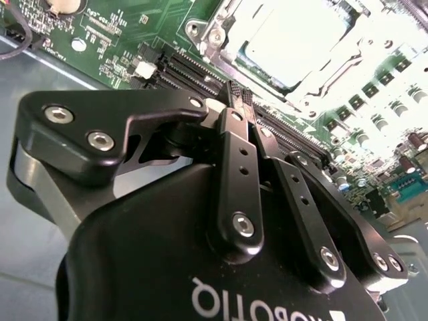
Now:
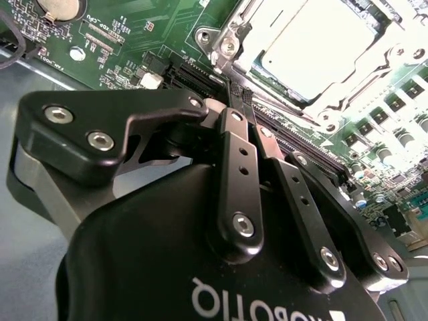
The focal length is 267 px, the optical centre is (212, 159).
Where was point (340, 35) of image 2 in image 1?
[315, 26]
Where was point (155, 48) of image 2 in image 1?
[149, 39]
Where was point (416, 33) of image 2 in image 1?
[384, 24]
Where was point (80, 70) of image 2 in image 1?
[81, 60]
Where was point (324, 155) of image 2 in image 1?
[307, 140]
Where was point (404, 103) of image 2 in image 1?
[377, 90]
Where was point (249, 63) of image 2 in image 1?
[235, 53]
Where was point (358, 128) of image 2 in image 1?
[337, 114]
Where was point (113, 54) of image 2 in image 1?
[111, 45]
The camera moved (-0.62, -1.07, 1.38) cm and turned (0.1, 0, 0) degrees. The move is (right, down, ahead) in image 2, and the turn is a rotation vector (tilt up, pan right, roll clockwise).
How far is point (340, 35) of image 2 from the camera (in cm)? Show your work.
In image 1: (315, 26)
Lens distortion: small
With the camera's turn undone = (315, 26) rotated by (-0.1, 0, 0) degrees = (315, 27)
Disparity in x = 315 − 340 = -25 px
Pixels from centre = 315 − 212 = 103 px
Depth = (focal length × move right − pixels from centre × move ahead) ÷ disparity = (267 × (-0.62) − 103 × 1.38) ÷ (-25) = (-165.54 − 142.14) ÷ (-25) = -307.68 ÷ (-25) = 12.3 cm
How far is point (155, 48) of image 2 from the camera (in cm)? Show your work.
In image 1: (149, 39)
Lens distortion: small
With the camera's turn undone = (149, 39) rotated by (-0.1, 0, 0) degrees = (149, 40)
Disparity in y = 40 − 48 = -8 px, too small to triangulate
Depth ≈ 13.9 cm
